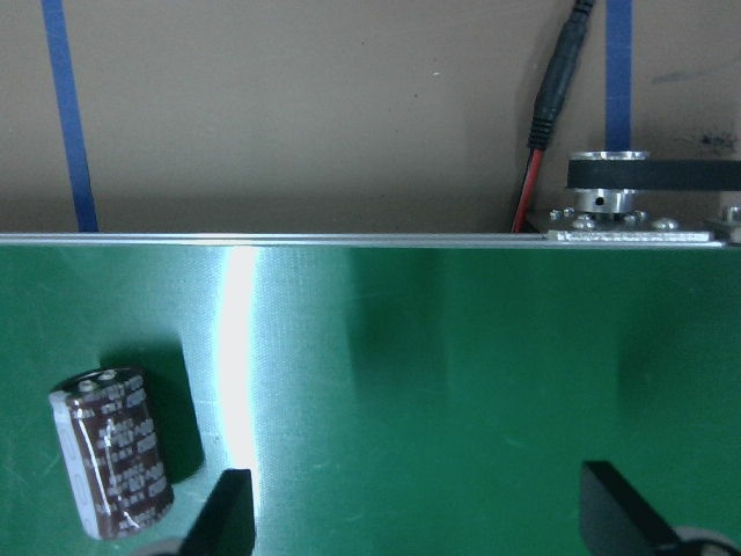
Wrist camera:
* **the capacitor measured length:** 5.9 centimeters
